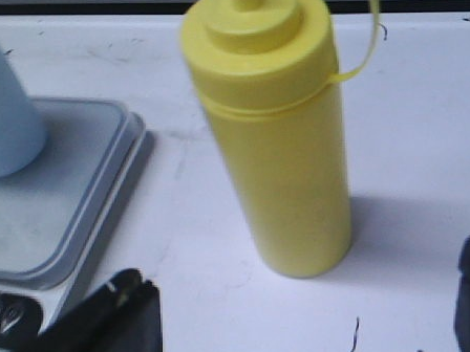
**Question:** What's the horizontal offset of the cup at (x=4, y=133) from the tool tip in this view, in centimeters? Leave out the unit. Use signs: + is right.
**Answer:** -17.7

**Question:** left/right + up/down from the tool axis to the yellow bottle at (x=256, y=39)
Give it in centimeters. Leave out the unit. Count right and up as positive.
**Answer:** (-1.7, 4.7)

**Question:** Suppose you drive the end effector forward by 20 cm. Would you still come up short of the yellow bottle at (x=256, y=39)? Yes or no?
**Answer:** no

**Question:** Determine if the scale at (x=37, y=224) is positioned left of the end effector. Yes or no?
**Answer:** yes

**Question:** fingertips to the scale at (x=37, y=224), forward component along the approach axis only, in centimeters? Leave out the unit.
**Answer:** 18.0

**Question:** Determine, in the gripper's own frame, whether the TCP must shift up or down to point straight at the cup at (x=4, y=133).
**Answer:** down

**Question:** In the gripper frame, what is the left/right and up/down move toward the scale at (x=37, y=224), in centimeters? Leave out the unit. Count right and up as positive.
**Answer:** (-15.8, -7.5)

